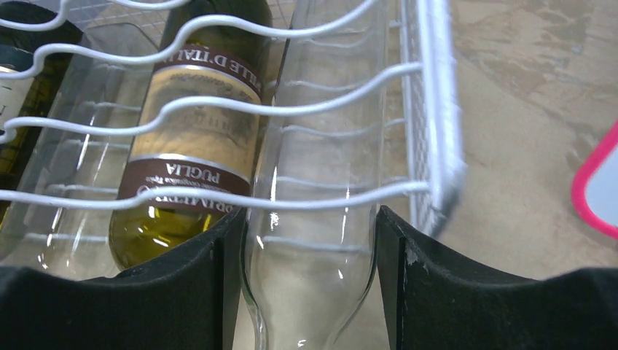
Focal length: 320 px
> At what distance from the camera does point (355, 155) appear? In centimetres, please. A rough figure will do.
~23 cm
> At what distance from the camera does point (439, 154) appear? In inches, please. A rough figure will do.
~3 in
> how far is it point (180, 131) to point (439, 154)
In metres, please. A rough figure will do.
~0.14 m
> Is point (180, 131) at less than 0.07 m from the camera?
no
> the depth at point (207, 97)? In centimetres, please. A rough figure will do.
~18 cm
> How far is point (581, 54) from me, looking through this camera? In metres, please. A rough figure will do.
~0.22 m
